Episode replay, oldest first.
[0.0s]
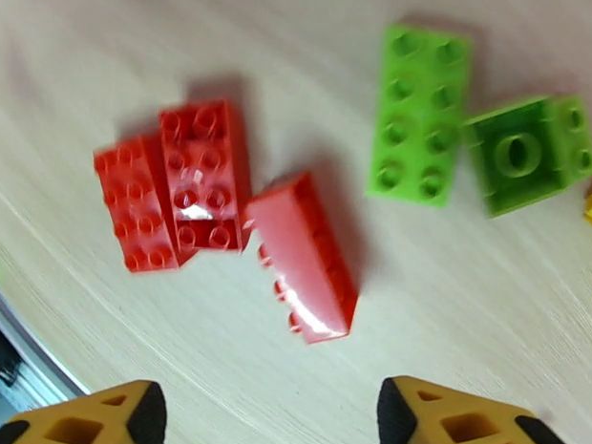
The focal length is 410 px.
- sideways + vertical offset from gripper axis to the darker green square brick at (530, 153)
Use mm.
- right 80 mm, up 51 mm
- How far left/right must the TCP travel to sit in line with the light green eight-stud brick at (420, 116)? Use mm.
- right 51 mm
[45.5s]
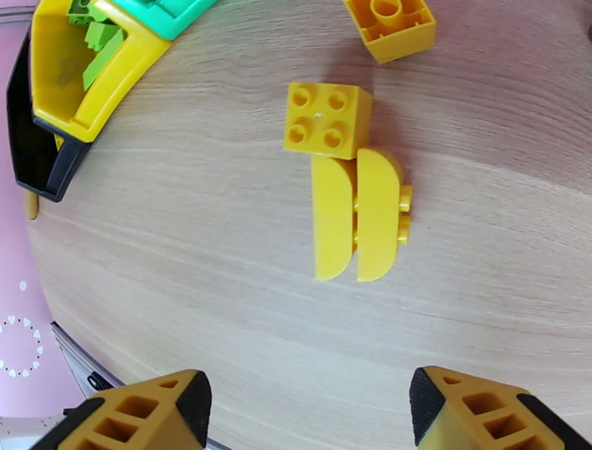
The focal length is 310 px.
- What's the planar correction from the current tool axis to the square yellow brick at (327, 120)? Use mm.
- right 6 mm, up 70 mm
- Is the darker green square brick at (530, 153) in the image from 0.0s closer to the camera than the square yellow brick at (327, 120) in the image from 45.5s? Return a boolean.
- true
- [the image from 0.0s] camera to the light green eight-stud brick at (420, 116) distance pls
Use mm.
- roughly 131 mm
